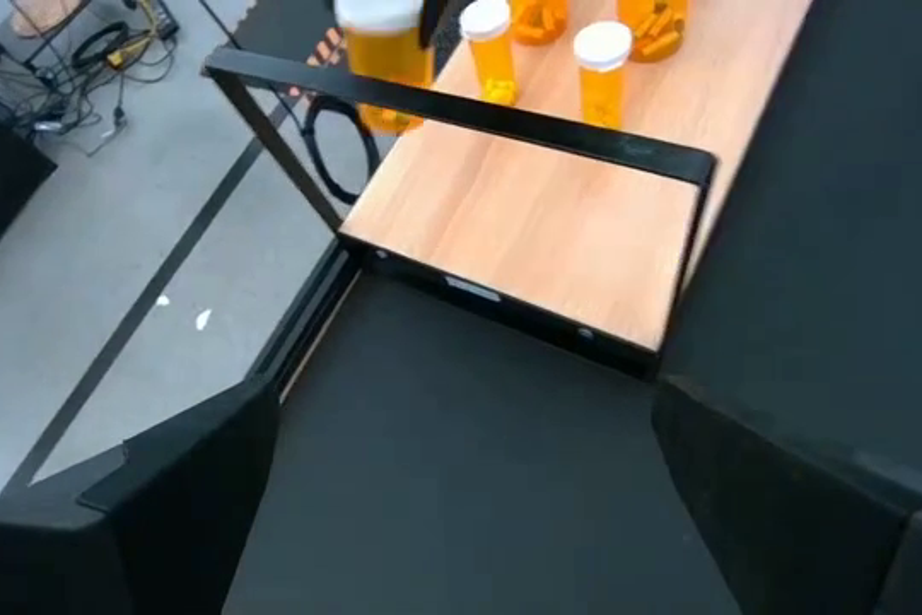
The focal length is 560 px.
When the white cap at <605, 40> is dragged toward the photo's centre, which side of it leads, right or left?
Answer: left
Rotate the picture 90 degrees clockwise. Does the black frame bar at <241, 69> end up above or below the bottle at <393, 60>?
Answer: above
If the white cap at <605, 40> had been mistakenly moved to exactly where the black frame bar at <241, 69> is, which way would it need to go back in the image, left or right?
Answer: right
